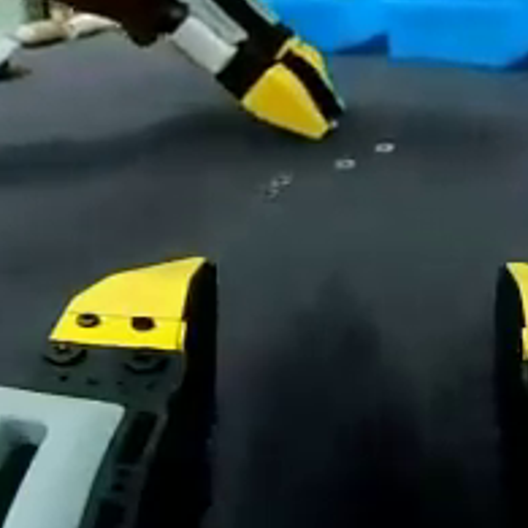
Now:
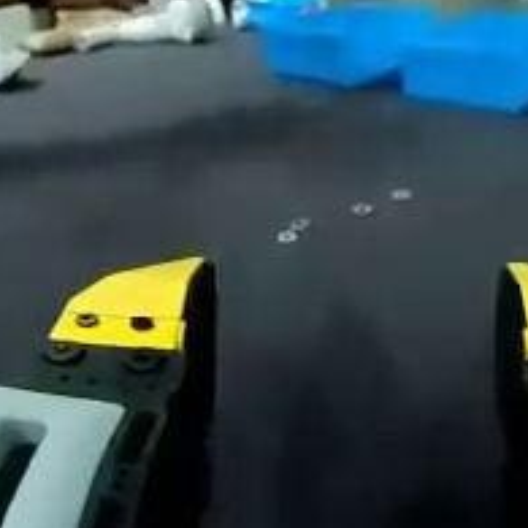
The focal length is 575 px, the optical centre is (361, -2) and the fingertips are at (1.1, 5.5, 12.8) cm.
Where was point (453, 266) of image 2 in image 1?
[446, 235]
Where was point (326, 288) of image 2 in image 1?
[320, 265]
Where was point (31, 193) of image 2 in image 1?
[25, 186]
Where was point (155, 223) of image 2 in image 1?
[151, 211]
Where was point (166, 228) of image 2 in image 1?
[162, 215]
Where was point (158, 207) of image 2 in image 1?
[153, 194]
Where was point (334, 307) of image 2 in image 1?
[329, 285]
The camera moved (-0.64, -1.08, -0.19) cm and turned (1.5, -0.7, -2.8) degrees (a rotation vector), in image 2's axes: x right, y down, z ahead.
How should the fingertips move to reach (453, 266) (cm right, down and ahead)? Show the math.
Same point in image 1: (446, 235)
Lens distortion: too large to triangulate
Depth: about 22.4 cm
Right of the camera: about 3.9 cm
Down from the camera: about 11.5 cm
Offset = (right, down, depth) - fingertips = (3.9, 11.5, 22.4) - (1.1, 5.5, 12.8) = (2.8, 6.0, 9.6) cm
Between the fingers? no
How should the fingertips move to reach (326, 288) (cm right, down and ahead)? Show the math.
Same point in image 1: (320, 265)
Lens distortion: too large to triangulate
Depth: about 21.2 cm
Right of the camera: about -1.4 cm
Down from the camera: about 11.8 cm
Offset = (right, down, depth) - fingertips = (-1.4, 11.8, 21.2) - (1.1, 5.5, 12.8) = (-2.5, 6.3, 8.4) cm
Between the fingers? no
